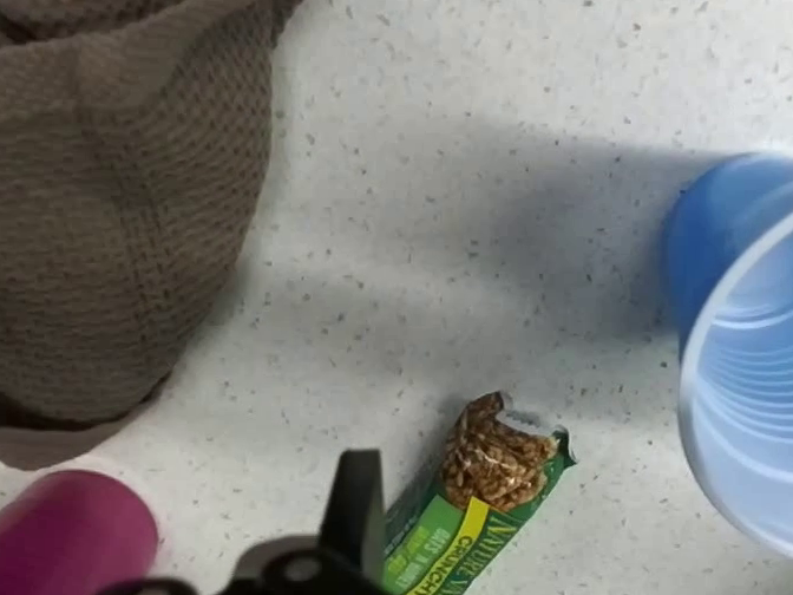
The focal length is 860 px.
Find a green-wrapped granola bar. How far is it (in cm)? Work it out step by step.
Pixel: (452, 523)
Opposite edges: (433, 478), (511, 536)
Size in the image = sqrt((511 - 433)^2 + (536 - 478)^2) = 97 px
Physical size: about 3.7 cm
Depth = focal length * physical size / size in the image = 860 * 3.7 / 97 = 32.8 cm
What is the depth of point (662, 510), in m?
0.341
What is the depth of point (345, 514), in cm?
13.2
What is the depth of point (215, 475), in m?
0.345
